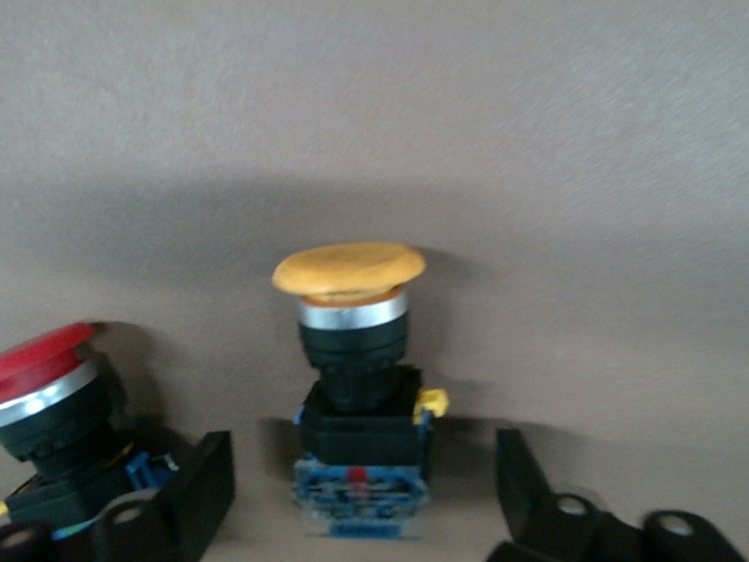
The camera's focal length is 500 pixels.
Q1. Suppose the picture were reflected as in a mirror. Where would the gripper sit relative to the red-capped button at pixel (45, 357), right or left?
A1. left

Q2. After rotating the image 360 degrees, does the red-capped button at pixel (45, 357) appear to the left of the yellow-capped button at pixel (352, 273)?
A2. yes

